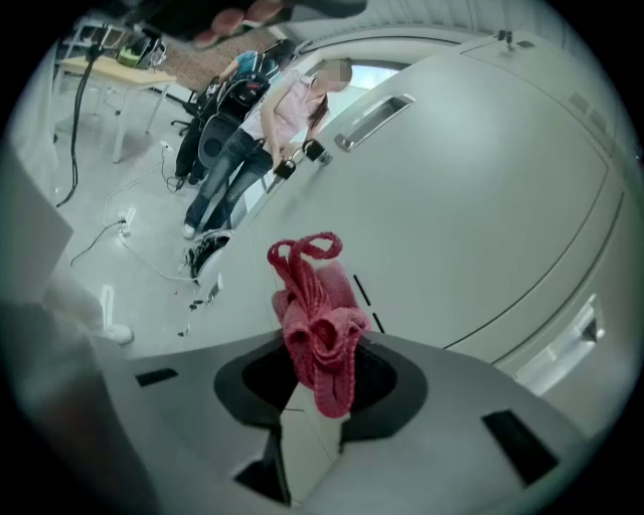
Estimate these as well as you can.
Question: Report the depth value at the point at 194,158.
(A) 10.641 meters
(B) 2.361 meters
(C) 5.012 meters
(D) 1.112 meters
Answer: D

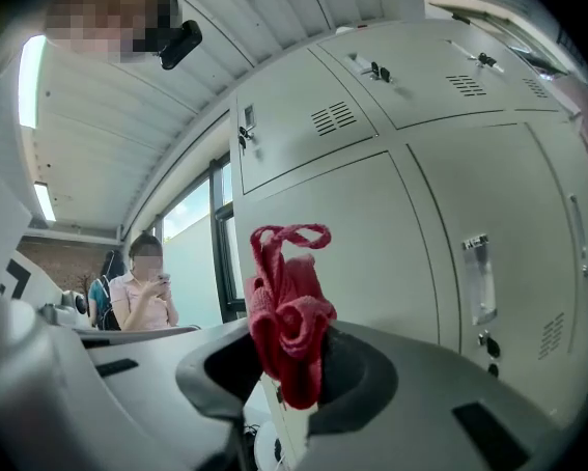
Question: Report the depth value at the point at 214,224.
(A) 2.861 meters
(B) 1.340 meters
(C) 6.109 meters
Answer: B

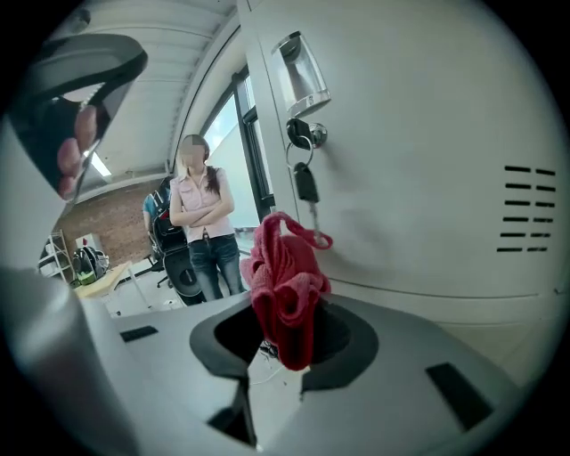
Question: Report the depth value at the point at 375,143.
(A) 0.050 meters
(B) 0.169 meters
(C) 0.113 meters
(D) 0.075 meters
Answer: D

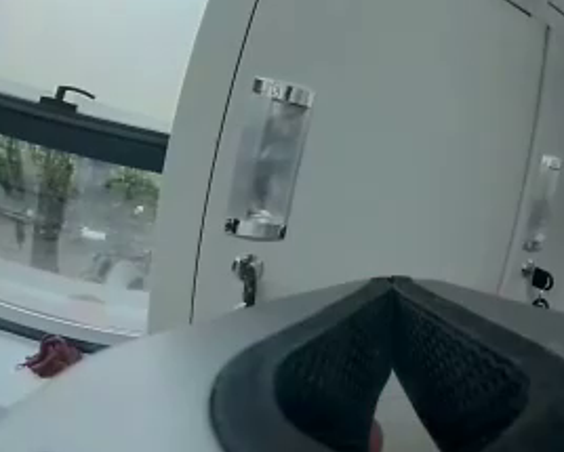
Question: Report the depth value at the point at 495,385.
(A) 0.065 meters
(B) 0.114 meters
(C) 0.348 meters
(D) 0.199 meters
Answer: A

